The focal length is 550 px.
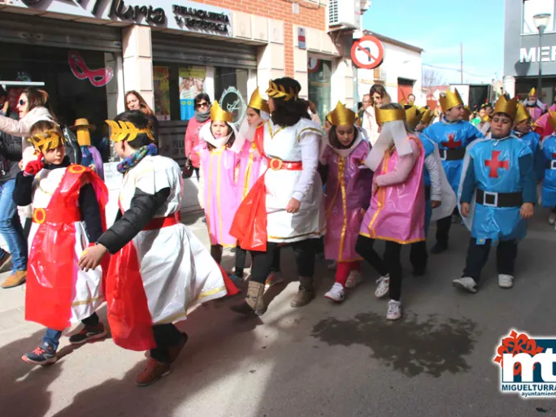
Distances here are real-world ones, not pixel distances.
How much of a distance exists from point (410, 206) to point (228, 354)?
5.84 ft

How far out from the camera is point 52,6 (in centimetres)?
661

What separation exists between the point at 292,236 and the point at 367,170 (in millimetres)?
989

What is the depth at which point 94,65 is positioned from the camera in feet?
25.5

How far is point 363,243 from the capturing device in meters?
4.48

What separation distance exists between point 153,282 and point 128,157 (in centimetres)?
73

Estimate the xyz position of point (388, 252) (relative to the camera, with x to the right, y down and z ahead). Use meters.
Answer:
(0.86, 0.34, 4.29)

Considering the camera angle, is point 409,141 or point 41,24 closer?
point 409,141

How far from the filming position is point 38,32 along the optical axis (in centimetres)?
680

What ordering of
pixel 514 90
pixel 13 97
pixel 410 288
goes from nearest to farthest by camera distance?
pixel 410 288
pixel 13 97
pixel 514 90

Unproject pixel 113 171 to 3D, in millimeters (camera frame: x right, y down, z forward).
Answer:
(-2310, -525, 7646)

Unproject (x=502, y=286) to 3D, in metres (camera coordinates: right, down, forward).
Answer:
(2.02, 0.70, 4.95)

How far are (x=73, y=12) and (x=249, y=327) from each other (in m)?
4.90

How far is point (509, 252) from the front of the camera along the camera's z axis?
5001mm

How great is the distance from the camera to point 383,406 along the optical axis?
2.99m

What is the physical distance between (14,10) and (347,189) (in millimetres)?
4578

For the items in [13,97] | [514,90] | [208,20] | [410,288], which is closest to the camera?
[410,288]

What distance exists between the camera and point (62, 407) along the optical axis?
3076 millimetres

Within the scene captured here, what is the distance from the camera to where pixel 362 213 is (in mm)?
4824

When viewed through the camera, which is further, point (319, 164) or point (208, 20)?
point (208, 20)

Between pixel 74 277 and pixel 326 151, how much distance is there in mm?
2437

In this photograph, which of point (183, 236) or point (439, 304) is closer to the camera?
point (183, 236)

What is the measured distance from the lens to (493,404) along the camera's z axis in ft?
9.82
